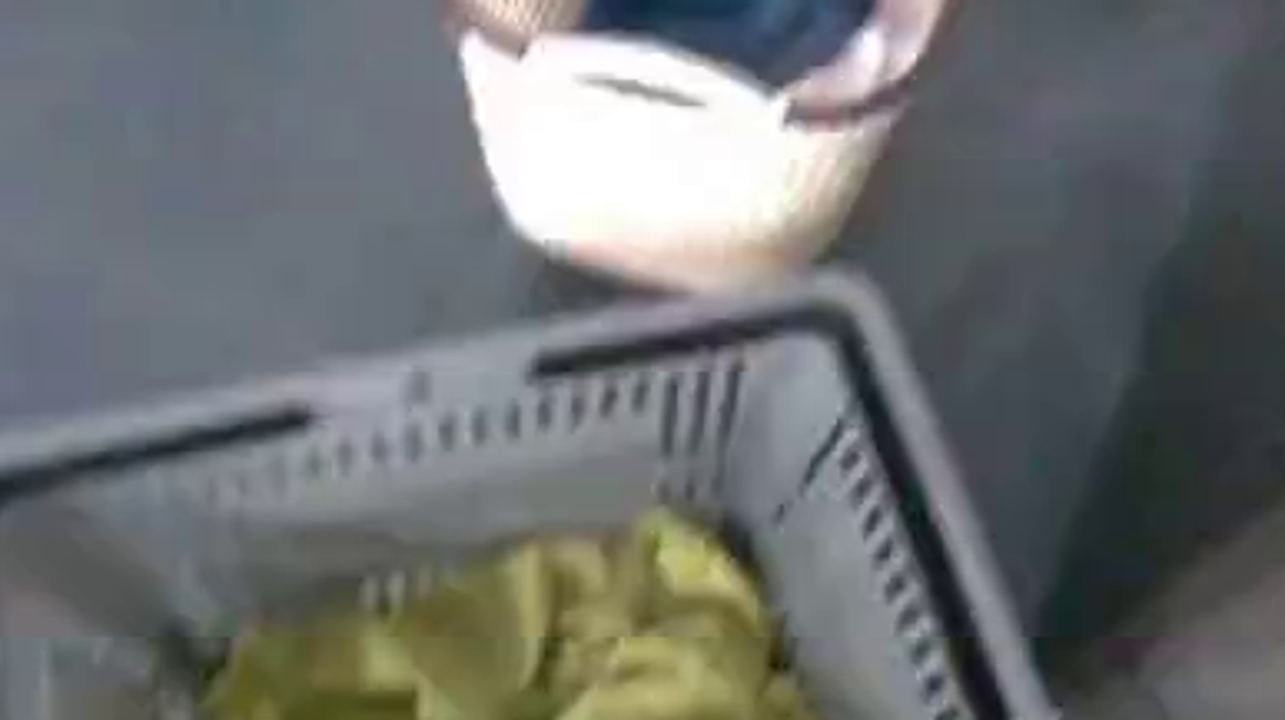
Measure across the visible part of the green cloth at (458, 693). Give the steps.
Physical size ≈ 30.7 cm
Endpoints: (210, 699), (794, 686)
Size in the image = √((794 − 210)² + (699 − 686)²) = 584 px
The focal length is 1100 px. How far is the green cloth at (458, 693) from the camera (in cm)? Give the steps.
Distance = focal length × physical size ÷ size in the image = 1100 × 30.7 ÷ 584 = 57.8 cm
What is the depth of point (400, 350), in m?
0.696
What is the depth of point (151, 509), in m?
0.502
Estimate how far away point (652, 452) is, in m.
0.544
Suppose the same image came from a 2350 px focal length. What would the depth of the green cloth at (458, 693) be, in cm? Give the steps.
Distance = focal length × physical size ÷ size in the image = 2350 × 30.7 ÷ 584 = 123.5 cm
